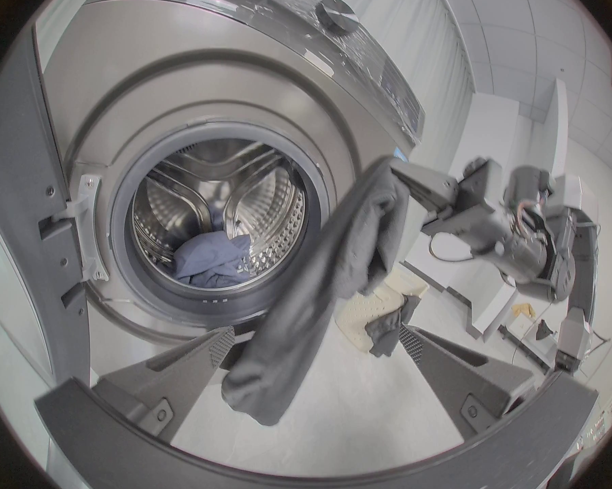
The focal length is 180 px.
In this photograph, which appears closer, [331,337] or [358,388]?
[358,388]

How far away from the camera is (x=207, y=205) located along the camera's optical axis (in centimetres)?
43.0

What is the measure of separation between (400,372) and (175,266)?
893 mm

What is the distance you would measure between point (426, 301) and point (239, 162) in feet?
6.121

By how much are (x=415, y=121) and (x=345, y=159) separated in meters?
0.186

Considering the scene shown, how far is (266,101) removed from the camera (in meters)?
0.158

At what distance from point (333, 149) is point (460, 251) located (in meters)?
2.362

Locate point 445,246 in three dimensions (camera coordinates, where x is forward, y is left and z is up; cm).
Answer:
(182.9, -173.9, -2.9)

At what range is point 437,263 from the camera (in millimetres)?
1914

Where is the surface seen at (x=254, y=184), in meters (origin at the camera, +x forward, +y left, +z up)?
(0.475, 0.148, 0.168)

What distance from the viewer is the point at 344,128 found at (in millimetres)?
214

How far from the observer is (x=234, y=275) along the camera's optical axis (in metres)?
0.372

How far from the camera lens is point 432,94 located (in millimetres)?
935

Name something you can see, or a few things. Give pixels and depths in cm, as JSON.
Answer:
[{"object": "laundry basket", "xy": [356, 312], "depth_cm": 67.1}]

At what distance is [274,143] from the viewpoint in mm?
183

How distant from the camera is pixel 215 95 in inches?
5.13

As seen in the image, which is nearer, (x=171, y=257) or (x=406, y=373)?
(x=171, y=257)
